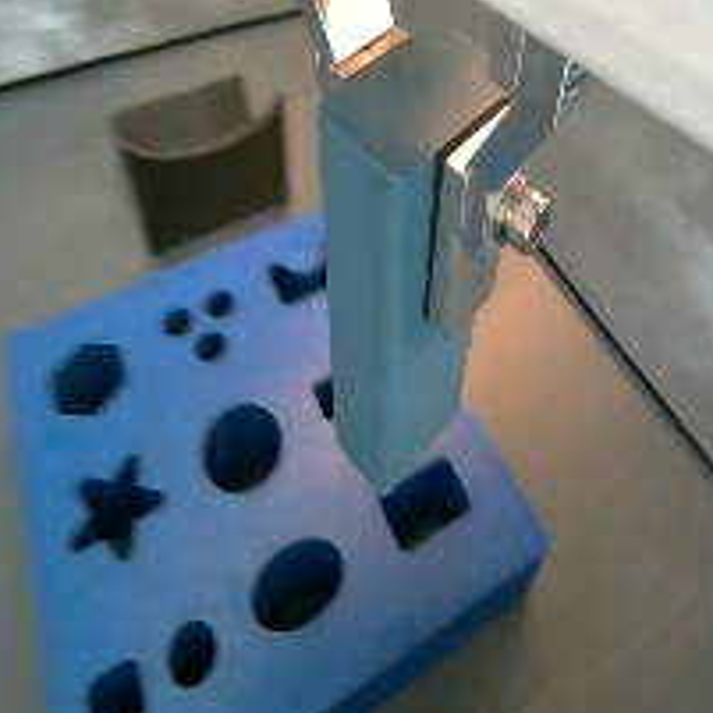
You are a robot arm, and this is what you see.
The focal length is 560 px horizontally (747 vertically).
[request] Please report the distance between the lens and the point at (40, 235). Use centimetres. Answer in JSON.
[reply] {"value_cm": 44.7}
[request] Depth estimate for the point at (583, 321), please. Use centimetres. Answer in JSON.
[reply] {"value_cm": 41.3}
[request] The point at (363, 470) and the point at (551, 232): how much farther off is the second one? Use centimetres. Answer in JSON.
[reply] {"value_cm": 25.5}
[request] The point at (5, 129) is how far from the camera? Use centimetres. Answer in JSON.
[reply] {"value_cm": 51.5}
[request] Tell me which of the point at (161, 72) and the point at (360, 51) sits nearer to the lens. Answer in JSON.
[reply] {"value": "point at (360, 51)"}
